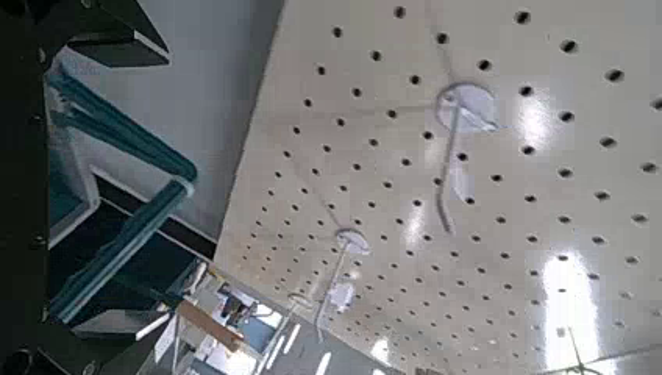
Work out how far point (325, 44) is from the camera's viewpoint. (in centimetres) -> 22.2 cm.
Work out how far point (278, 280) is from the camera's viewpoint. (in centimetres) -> 45.2 cm.
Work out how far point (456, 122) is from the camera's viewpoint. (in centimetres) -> 19.7 cm.
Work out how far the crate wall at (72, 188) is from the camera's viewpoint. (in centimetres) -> 32.6 cm.
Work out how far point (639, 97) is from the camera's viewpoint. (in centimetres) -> 17.8 cm.
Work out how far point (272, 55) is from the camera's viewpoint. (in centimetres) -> 24.2 cm.
